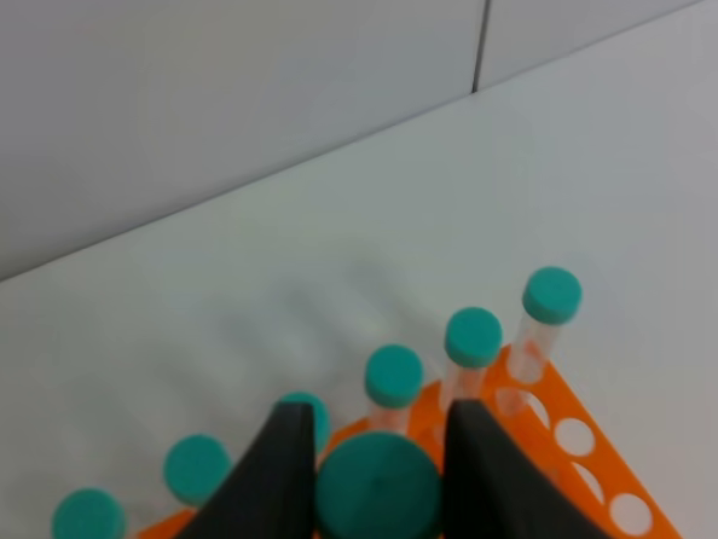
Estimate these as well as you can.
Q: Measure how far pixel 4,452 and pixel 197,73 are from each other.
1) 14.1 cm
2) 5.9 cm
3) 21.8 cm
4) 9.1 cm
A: 3
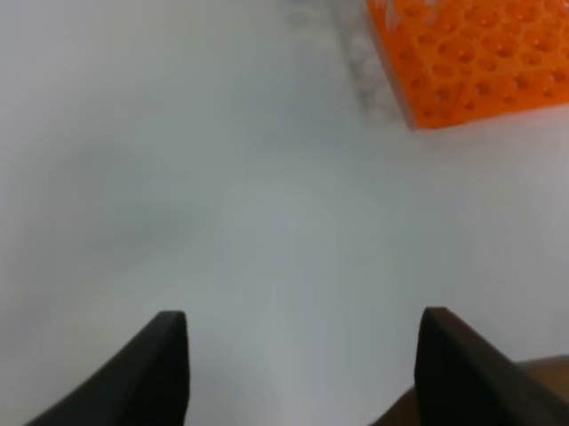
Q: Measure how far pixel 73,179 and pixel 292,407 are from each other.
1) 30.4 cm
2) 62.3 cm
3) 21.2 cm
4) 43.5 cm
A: 3
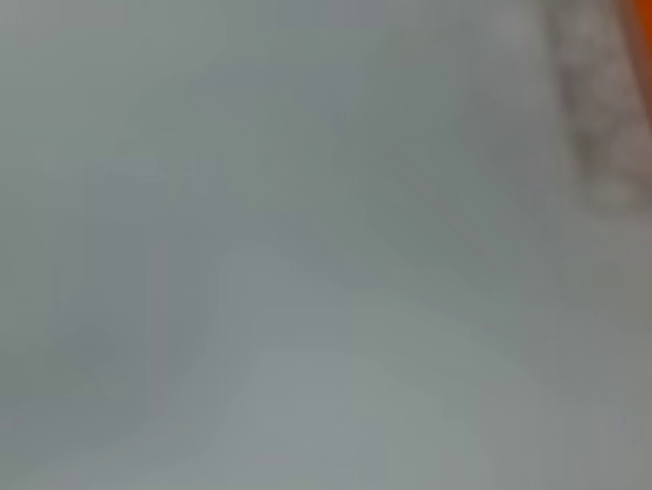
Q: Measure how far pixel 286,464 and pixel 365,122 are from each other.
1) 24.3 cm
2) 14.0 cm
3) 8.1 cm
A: 2
